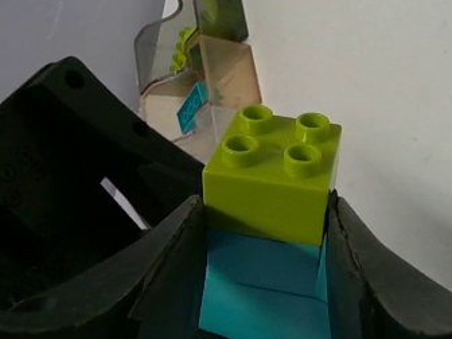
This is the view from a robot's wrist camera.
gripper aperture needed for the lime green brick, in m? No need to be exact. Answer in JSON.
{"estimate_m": 0.03}
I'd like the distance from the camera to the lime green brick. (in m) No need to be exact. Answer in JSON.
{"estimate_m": 0.14}
